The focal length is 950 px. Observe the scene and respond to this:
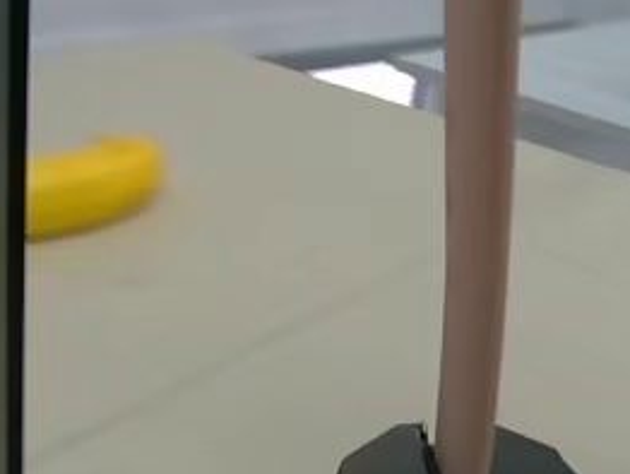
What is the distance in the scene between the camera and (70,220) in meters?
0.445

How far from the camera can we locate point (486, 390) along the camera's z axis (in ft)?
0.230

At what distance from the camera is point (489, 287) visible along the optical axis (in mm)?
68

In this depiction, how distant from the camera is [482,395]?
7.0cm

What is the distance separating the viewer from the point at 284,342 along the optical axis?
0.379 m

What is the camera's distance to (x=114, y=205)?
46.5 centimetres

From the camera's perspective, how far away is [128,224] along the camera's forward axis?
18.80 inches

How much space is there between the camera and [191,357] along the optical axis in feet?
1.185

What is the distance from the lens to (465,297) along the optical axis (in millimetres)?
69
